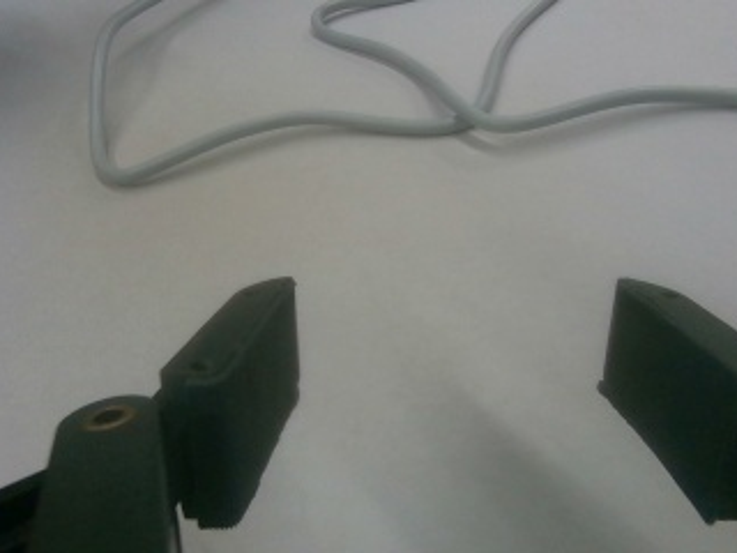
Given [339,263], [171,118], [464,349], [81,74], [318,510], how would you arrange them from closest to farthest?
[318,510] < [464,349] < [339,263] < [171,118] < [81,74]

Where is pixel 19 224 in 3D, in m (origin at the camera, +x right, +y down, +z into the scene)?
(-0.165, -0.025, 0.251)

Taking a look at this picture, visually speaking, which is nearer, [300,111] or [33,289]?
[33,289]

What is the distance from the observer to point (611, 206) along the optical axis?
191mm

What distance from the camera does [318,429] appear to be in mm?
162

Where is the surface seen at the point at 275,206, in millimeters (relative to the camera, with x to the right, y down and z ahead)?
(-41, -31, 226)

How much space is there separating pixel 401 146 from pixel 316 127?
0.157 ft

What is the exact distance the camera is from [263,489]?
0.154m

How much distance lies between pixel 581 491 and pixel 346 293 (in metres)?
0.103

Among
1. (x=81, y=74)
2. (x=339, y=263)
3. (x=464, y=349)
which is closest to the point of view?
(x=464, y=349)

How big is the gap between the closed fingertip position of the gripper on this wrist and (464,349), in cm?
6.1

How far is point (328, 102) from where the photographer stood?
10.38 inches

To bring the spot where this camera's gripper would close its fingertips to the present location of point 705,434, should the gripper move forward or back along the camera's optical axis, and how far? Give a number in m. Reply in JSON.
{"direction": "back", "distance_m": 0.042}

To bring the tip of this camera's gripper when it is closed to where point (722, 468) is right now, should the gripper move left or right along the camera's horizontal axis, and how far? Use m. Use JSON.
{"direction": "right", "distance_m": 0.032}

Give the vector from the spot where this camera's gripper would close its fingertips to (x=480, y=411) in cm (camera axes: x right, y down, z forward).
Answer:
(1.7, 3.6, 4.3)

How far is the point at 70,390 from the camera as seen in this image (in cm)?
19.0

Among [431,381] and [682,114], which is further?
[682,114]

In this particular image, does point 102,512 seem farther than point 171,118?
No

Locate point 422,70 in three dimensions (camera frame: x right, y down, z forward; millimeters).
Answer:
(29, -107, 259)

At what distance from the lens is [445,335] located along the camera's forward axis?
17.3 cm

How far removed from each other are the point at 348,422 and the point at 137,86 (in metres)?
0.253

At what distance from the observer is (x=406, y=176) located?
22.2 centimetres

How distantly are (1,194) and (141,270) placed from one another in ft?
0.363

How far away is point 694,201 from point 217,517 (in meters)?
0.197

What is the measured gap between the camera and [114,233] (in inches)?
9.26

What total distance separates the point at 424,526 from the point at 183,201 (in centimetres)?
17.7

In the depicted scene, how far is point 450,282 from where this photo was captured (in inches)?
7.28
